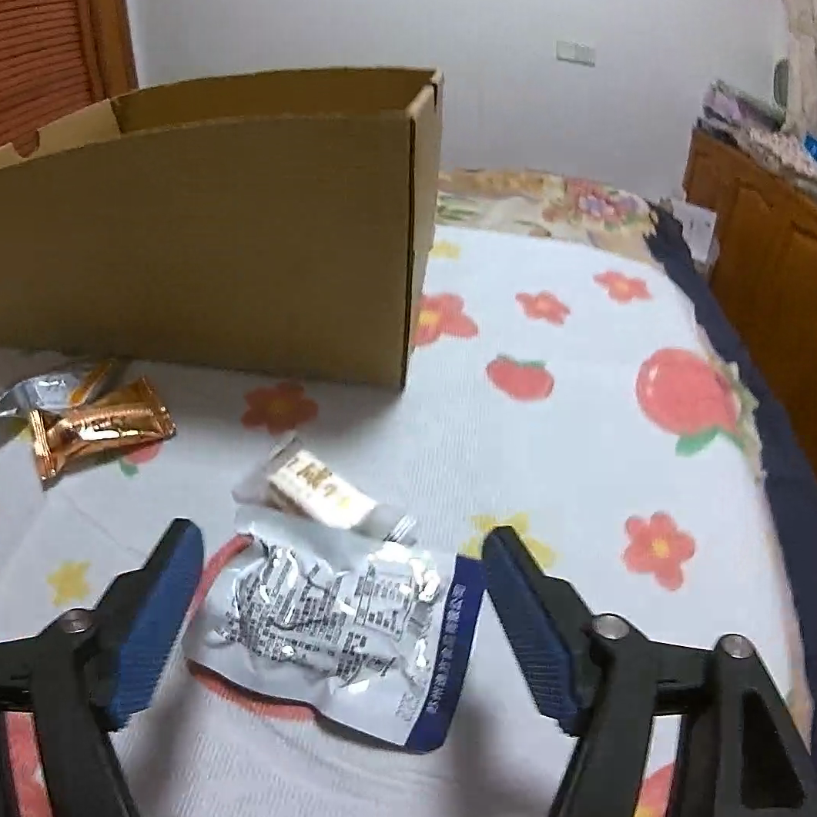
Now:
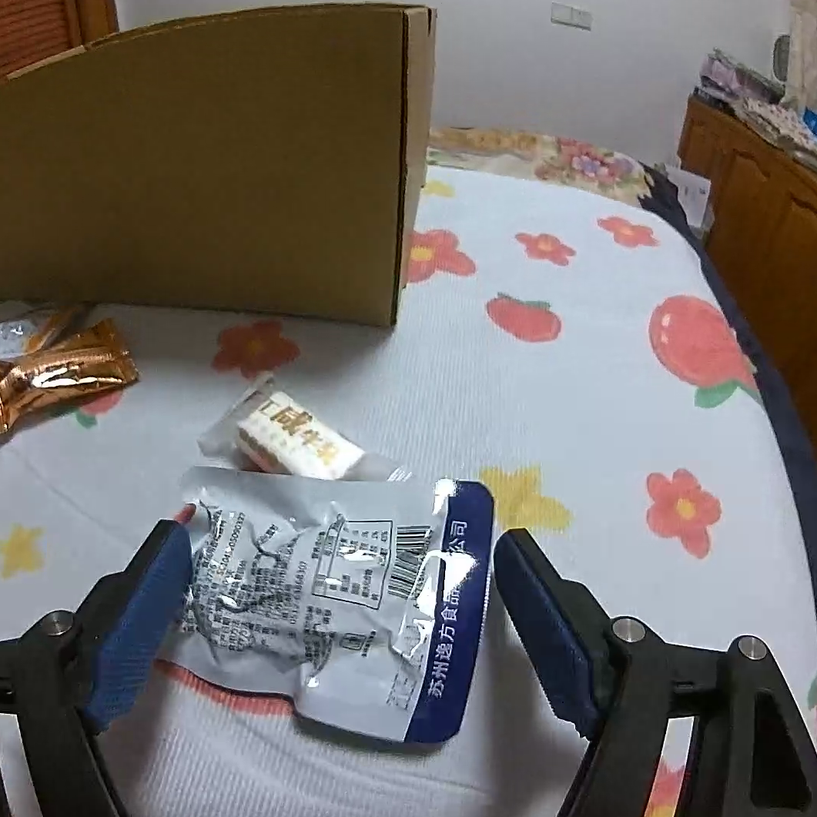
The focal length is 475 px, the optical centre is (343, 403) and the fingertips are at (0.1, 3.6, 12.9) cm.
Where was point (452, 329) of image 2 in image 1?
[455, 390]
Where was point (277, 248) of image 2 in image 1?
[299, 320]
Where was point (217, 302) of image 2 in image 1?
[243, 362]
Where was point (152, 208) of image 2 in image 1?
[184, 279]
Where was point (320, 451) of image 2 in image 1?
[339, 502]
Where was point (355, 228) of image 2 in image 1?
[368, 305]
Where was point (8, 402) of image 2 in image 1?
[55, 450]
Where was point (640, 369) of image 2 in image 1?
[625, 422]
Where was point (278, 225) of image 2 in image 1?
[299, 300]
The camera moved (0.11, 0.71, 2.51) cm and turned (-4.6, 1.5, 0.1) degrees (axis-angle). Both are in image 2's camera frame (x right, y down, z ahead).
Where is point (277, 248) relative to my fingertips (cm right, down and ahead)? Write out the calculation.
In image 1: (299, 320)
Lens distortion: too large to triangulate
Estimated depth ≈ 17.0 cm
Right of the camera ≈ -2.4 cm
Down from the camera ≈ -5.8 cm
Offset = (right, down, depth) - fingertips = (-2.4, -5.8, 17.0) - (0.1, 3.6, 12.9) = (-2.5, -9.4, 4.1) cm
If I closed now, would that point be between the fingertips? no
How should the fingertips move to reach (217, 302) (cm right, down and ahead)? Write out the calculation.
In image 1: (243, 362)
Lens distortion: too large to triangulate
Estimated depth ≈ 19.7 cm
Right of the camera ≈ -5.4 cm
Down from the camera ≈ -4.4 cm
Offset = (right, down, depth) - fingertips = (-5.4, -4.4, 19.7) - (0.1, 3.6, 12.9) = (-5.5, -8.0, 6.8) cm
If I closed now, would that point be between the fingertips? no
